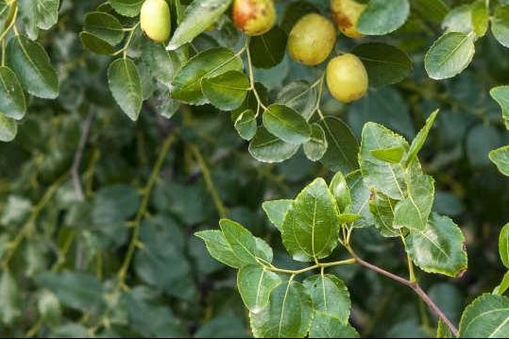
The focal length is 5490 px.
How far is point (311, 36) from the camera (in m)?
2.858
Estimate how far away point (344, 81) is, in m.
2.877
